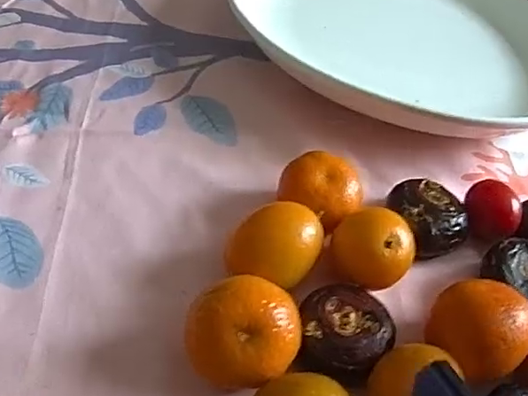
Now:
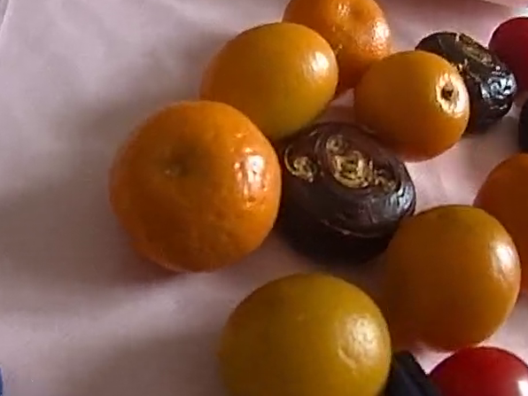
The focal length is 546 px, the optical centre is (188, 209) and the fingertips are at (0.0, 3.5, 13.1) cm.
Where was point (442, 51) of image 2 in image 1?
[404, 199]
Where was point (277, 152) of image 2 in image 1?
[300, 316]
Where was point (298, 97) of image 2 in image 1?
[294, 259]
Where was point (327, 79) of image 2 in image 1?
[314, 242]
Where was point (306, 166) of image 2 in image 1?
[315, 327]
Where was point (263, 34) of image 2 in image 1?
[268, 214]
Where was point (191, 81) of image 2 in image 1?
[216, 240]
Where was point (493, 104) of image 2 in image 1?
[443, 238]
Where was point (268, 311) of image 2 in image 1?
out of view
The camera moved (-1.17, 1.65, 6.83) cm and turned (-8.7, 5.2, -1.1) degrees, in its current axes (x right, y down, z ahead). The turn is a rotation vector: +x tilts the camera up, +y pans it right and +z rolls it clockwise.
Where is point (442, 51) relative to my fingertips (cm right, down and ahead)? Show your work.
Same point in image 1: (404, 199)
Lens distortion: too large to triangulate
Depth by eye ≈ 17.2 cm
Right of the camera ≈ 9.0 cm
Down from the camera ≈ -5.5 cm
Offset = (right, down, depth) − fingertips = (9.0, -5.5, 17.2) − (0.0, 3.5, 13.1) = (9.0, -9.0, 4.1) cm
Would closing now pinch that exact spot? no
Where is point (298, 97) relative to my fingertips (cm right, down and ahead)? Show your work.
Same point in image 1: (294, 259)
Lens distortion: small
With the camera's turn undone = (294, 259) rotated by (8.7, -5.2, 1.1) degrees = (243, 177)
Disparity in y = 177 − 97 = 80 px
Pixels from centre = 177 − 209 = -32 px
Depth = (focal length × move down − pixels from centre × move ahead) ÷ disparity = (546 × 1.65 − (-32) × 6.83) ÷ 80 = (900.9 − (-218.56)) ÷ 80 = 1119.46 ÷ 80 = 14.0 cm
Right of the camera = (x − centre x) × depth ÷ focal length = (298 − 188) × 14.0 ÷ 546 = 2.8 cm
Down from the camera = (y − centre y) × depth ÷ focal length = (97 − 209) × 14.0 ÷ 546 = -2.9 cm
Offset = (right, down, depth) − fingertips = (2.8, -2.9, 14.0) − (0.0, 3.5, 13.1) = (2.8, -6.4, 0.9) cm
Would closing now pinch that exact spot? no
